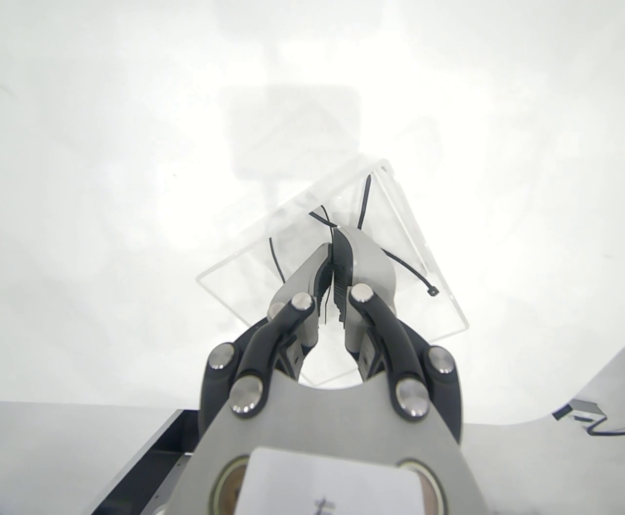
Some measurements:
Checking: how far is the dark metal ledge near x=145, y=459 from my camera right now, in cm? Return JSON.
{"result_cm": 42.8}

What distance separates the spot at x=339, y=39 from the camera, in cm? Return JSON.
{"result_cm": 9.2}

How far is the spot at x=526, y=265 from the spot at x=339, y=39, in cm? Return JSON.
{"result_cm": 16.8}

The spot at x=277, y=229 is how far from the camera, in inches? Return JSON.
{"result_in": 5.2}

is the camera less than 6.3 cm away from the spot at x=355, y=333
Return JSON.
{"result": false}

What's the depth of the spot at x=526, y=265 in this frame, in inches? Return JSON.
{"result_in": 5.6}

